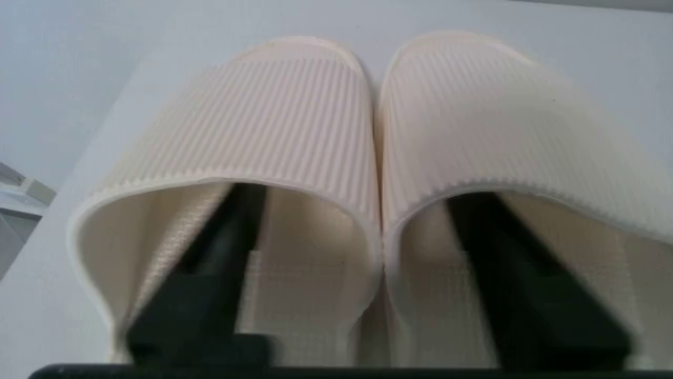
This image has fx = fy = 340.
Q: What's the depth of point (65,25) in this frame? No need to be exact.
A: 0.30 meters.
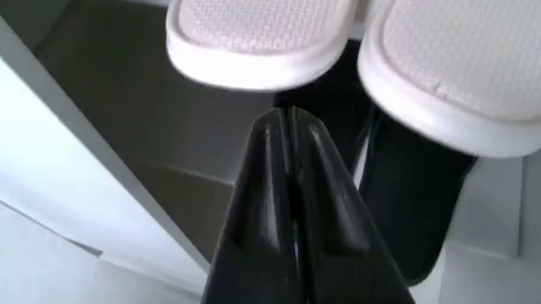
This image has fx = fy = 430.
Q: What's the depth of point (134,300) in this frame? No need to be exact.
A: 0.75 meters.
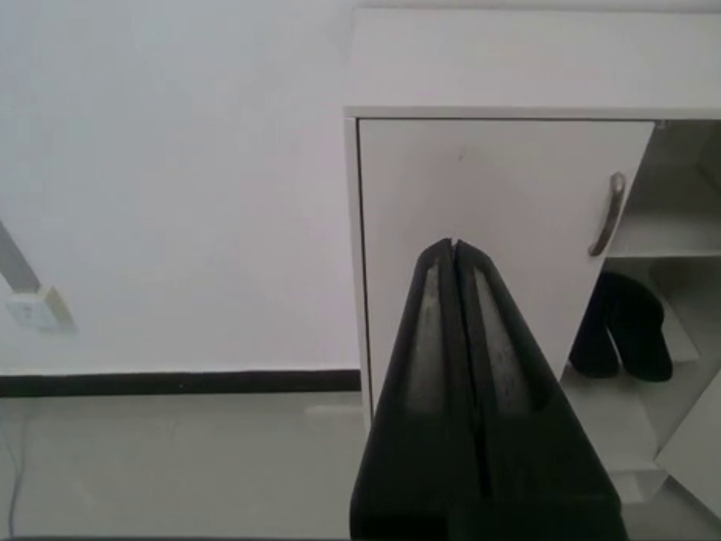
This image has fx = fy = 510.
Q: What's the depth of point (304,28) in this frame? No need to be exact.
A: 0.70 meters.
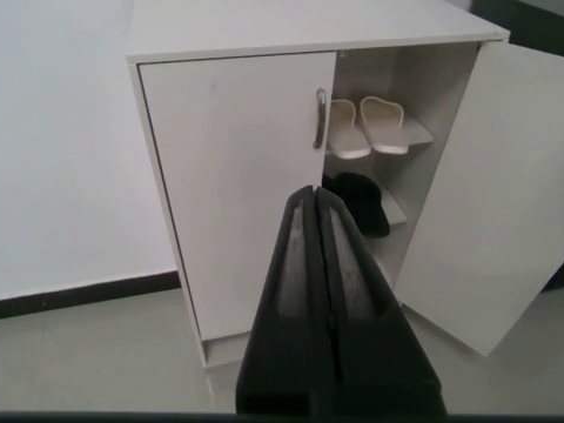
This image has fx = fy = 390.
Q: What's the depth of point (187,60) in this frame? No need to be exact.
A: 0.50 meters.
